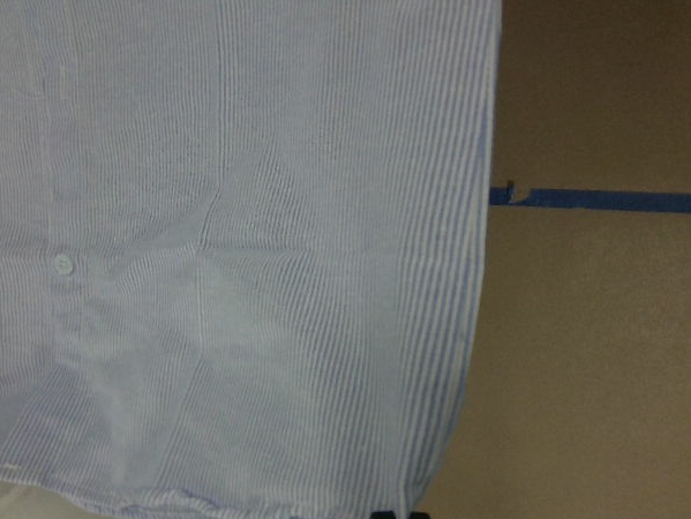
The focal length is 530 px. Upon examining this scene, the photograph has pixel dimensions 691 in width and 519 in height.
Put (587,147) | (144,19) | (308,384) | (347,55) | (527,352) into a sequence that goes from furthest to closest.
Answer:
(527,352), (587,147), (144,19), (308,384), (347,55)

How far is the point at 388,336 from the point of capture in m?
0.19

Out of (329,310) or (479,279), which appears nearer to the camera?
(479,279)

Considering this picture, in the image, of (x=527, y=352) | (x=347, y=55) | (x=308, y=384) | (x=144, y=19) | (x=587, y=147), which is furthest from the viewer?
(x=527, y=352)

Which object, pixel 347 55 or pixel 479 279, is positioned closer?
pixel 479 279

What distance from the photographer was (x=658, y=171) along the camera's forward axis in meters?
0.27

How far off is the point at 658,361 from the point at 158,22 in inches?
12.12

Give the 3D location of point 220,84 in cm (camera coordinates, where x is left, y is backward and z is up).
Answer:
(5.5, -23.5, 7.7)

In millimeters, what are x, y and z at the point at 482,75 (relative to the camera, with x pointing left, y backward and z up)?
(-45, -172, 60)

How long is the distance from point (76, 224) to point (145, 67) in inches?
3.35

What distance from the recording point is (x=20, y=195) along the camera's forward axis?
276 mm

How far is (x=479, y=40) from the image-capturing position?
17.1cm

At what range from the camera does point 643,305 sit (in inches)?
11.26

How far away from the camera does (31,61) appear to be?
0.27 m

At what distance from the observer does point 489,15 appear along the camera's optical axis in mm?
168

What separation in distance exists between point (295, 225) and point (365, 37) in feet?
0.26

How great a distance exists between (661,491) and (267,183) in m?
0.29

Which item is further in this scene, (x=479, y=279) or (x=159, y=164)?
(x=159, y=164)

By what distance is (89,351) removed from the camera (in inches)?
10.43

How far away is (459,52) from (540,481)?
0.27 m

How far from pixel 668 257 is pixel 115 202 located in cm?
28.0

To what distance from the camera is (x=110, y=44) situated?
25.2cm

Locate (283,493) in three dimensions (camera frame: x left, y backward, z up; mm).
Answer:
(24, -210, -91)
